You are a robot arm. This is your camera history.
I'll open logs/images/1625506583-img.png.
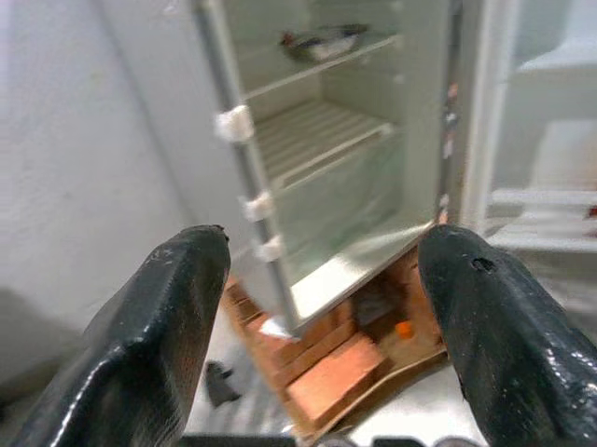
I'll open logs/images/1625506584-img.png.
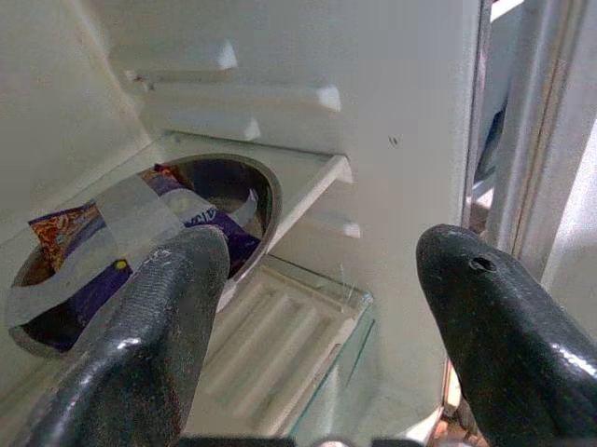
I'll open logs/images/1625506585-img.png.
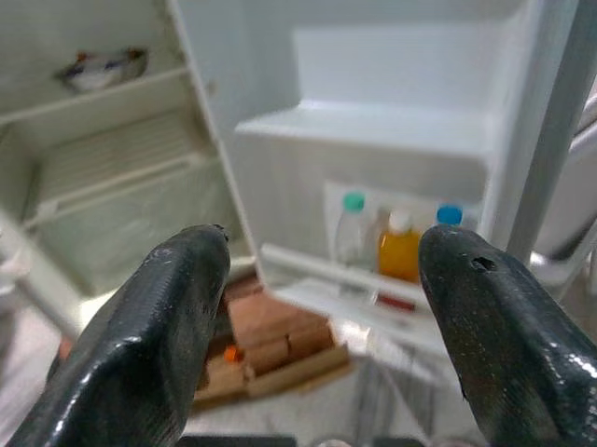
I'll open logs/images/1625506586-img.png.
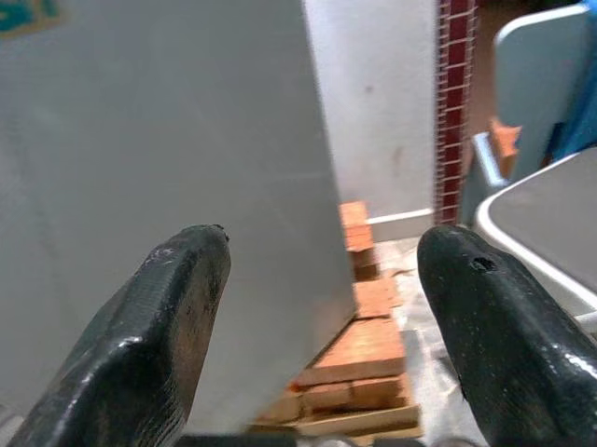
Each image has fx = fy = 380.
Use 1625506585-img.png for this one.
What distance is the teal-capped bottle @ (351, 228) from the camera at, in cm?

58.8 cm

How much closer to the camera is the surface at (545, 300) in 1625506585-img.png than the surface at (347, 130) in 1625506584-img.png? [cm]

20.7 cm

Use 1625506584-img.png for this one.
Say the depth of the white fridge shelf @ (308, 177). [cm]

28.5 cm

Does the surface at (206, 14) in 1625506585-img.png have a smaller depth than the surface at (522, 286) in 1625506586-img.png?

Nope

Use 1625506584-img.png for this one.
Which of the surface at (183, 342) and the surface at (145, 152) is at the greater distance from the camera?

The surface at (145, 152)

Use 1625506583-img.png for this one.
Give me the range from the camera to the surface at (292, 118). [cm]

87.2 cm

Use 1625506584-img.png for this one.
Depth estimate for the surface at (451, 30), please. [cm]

18.9 cm

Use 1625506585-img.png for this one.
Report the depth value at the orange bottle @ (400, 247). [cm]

53.0 cm

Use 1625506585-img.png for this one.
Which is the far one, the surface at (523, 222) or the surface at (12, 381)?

The surface at (12, 381)

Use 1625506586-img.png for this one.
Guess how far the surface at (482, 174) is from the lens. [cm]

95.8 cm

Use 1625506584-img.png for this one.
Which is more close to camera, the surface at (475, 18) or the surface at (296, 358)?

The surface at (475, 18)

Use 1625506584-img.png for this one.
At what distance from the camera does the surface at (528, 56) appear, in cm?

18.1 cm

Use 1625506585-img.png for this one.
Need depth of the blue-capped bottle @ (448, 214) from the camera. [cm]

46.8 cm

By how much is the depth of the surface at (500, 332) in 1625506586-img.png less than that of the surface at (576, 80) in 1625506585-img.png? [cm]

24.7 cm

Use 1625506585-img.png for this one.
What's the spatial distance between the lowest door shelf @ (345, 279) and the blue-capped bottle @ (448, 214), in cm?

18.8 cm

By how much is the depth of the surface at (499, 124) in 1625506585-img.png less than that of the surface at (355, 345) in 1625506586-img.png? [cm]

40.7 cm

